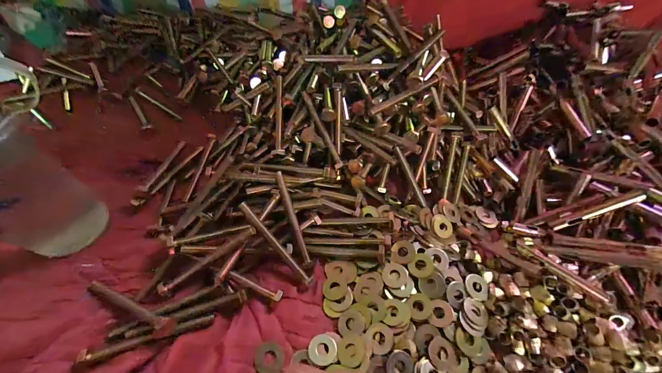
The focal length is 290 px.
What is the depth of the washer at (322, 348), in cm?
24.9
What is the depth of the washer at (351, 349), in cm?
24.8
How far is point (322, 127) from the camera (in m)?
0.343
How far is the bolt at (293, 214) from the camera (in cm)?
30.3
